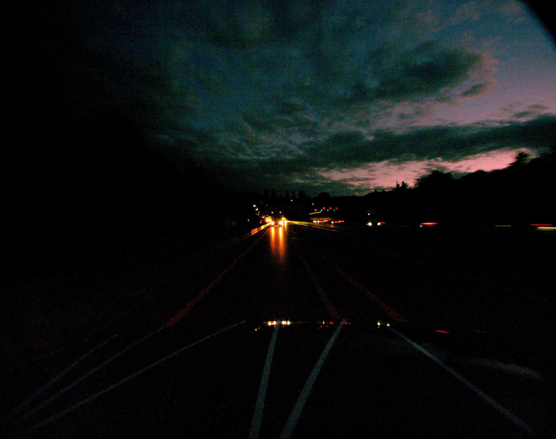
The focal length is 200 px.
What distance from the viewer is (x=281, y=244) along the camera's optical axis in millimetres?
12649

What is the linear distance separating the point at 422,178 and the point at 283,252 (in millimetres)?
78313

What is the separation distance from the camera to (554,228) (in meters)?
20.2

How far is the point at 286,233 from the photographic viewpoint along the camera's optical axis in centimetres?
2179

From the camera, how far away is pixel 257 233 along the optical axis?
23.0 meters

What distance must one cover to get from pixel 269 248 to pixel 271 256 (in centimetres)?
237

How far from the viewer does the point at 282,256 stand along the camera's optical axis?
885 centimetres

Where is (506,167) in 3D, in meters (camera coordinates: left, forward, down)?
(-45.26, 38.91, -10.89)

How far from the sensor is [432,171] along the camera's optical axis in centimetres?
5897

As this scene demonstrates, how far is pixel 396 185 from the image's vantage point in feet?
234

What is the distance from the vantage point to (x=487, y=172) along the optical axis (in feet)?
156

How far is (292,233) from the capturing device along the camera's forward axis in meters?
20.7

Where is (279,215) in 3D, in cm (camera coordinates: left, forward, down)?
(-10, 4662, -148)

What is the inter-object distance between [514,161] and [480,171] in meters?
10.8

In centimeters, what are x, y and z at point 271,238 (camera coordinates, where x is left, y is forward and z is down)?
(71, 1742, 147)
